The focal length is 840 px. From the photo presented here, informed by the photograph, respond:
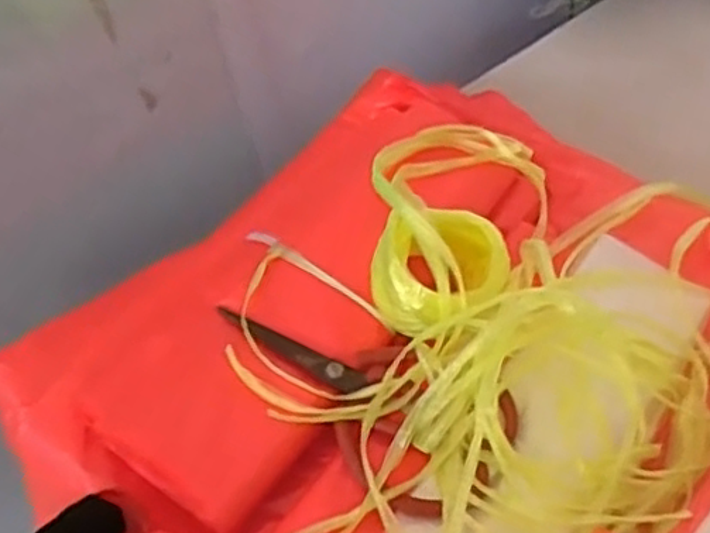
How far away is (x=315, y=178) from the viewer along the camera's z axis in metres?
0.697

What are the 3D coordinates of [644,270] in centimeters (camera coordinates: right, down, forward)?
(20.0, 0.2, 56.8)

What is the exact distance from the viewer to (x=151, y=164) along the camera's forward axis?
70.9 centimetres

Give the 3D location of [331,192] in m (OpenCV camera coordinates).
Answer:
(-0.018, -0.059, 0.677)

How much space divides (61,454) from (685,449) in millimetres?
396

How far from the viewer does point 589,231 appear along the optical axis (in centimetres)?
59.5

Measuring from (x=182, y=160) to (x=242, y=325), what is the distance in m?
0.207

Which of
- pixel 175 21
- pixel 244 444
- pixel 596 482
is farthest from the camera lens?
pixel 175 21

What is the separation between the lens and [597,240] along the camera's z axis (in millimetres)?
586

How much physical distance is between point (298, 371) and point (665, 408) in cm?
24.0

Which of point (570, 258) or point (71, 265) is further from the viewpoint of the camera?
point (71, 265)

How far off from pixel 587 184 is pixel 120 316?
36.1 centimetres

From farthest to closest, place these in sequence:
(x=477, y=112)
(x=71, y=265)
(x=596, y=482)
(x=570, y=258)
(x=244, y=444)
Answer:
(x=71, y=265), (x=477, y=112), (x=570, y=258), (x=244, y=444), (x=596, y=482)

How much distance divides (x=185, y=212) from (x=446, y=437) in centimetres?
35.9

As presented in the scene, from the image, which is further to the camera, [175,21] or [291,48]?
[291,48]

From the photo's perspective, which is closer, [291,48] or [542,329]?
[542,329]

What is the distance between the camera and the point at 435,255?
52.8cm

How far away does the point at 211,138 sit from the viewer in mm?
727

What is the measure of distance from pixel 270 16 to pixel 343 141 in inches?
4.71

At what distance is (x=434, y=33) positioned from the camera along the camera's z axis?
85.4 cm

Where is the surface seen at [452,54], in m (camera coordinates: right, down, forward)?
(0.103, -0.223, 0.880)

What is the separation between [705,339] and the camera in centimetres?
56.2

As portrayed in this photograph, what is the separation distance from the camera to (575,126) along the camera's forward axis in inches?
34.56
